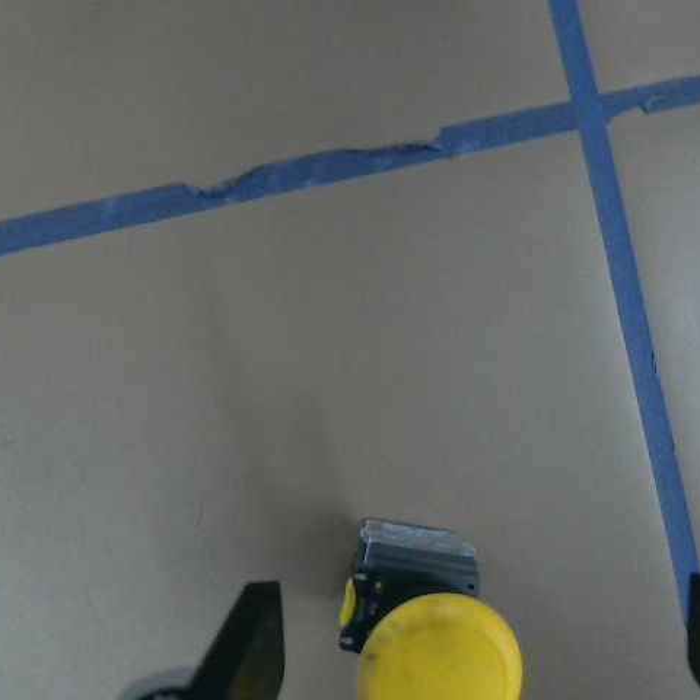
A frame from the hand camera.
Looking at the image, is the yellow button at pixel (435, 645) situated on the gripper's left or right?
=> Left.
